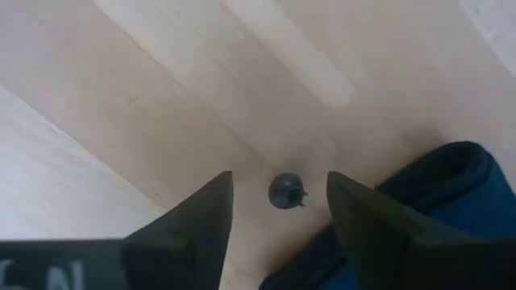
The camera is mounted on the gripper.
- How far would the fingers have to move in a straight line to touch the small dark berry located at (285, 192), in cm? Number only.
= 0.5
